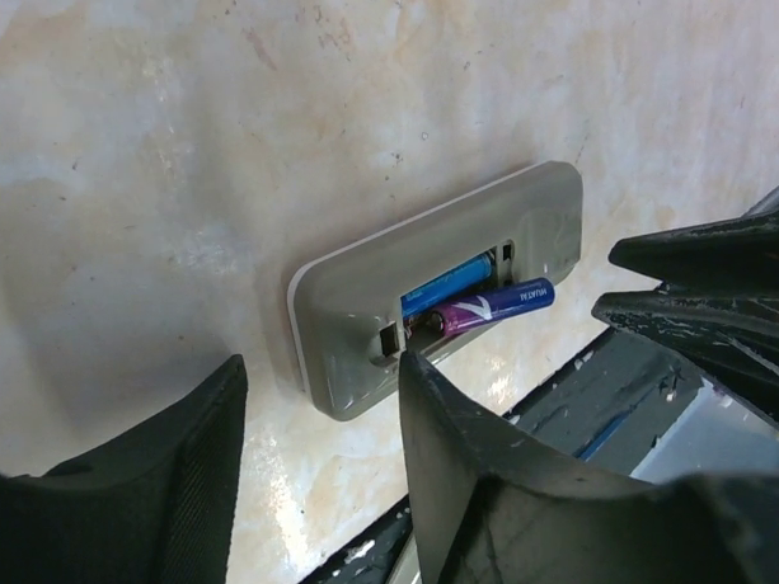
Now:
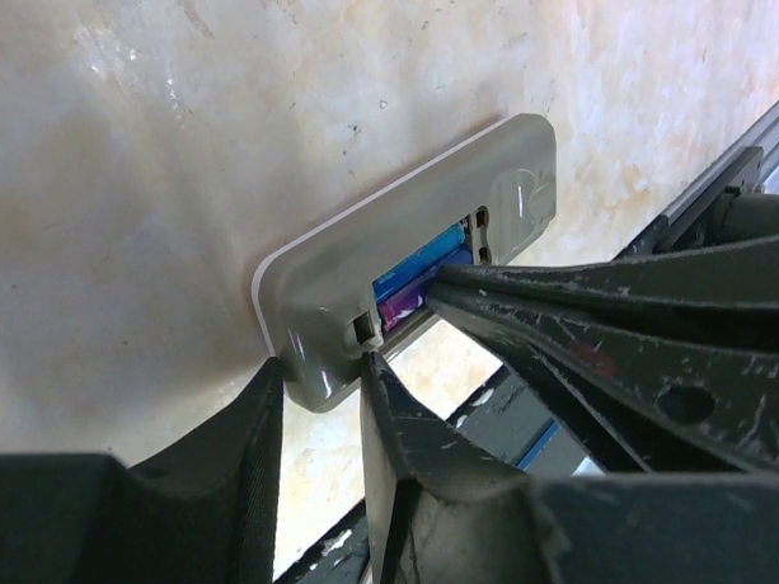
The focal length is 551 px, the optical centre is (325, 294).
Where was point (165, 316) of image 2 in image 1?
[217, 316]
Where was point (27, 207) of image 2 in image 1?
[109, 210]
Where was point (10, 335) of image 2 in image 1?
[85, 322]
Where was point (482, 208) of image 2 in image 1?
[509, 242]
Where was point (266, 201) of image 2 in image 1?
[313, 218]
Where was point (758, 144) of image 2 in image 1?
out of view
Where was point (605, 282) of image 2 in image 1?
moved
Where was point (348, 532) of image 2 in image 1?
[371, 543]
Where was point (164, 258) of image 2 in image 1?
[220, 263]
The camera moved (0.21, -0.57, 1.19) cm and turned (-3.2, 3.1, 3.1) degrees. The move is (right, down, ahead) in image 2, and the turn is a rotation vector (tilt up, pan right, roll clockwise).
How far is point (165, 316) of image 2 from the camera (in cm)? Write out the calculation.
Same point in image 1: (217, 316)
Lens distortion: small
Without the rotation = (217, 316) rotated by (3.2, -3.1, -3.1) degrees = (186, 292)
Shift in y = 292 - 316 = -24 px
Pixels from centre = 292 - 294 = -2 px
Depth = (focal length * move down - pixels from centre * move ahead) / shift = (551 * (-0.57) - (-2) * 1.19) / (-24) = (-314.07 - (-2.38)) / (-24) = -311.69 / (-24) = 13.0 cm
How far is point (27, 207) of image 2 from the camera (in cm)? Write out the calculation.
Same point in image 1: (109, 210)
Lens distortion: small
Without the rotation = (109, 210) rotated by (3.2, -3.1, -3.1) degrees = (66, 189)
Shift in x = 66 - 27 = 39 px
Pixels from centre = 66 - 325 = -259 px
Depth = (focal length * move right - pixels from centre * move ahead) / shift = (551 * 0.21 - (-259) * 1.19) / 39 = (115.71 - (-308.21)) / 39 = 423.92 / 39 = 10.9 cm
